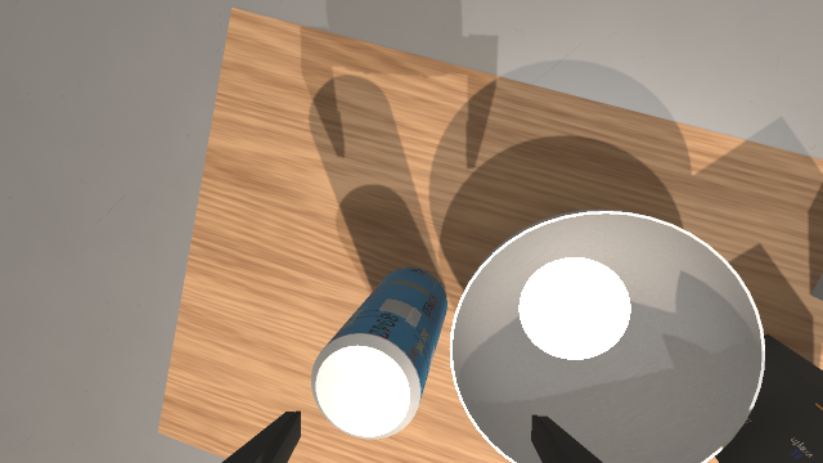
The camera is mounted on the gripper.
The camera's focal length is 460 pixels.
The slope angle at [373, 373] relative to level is 0 degrees.
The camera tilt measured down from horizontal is 76 degrees.
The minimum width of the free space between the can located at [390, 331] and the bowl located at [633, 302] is 0.009 metres.
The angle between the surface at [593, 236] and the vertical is 39 degrees.
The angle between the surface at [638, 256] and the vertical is 40 degrees.
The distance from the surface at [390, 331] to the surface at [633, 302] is 0.181 metres.
